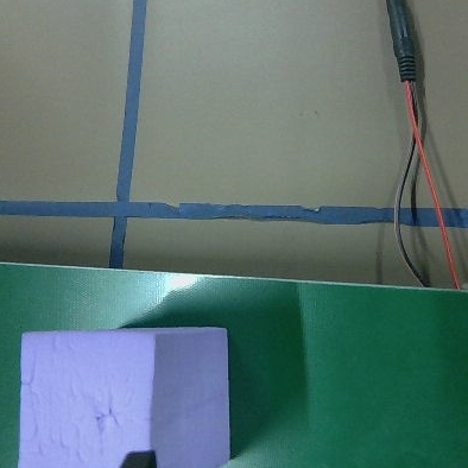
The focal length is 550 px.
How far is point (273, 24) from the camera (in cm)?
33.1
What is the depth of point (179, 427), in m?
0.207
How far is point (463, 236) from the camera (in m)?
0.287
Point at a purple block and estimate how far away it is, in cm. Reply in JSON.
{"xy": [106, 394], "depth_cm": 19.7}
